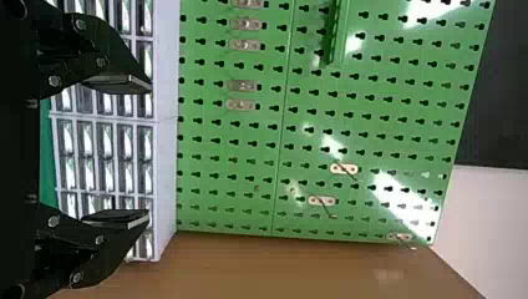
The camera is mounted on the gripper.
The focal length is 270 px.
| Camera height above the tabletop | 631 mm |
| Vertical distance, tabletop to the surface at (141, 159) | 0 mm |
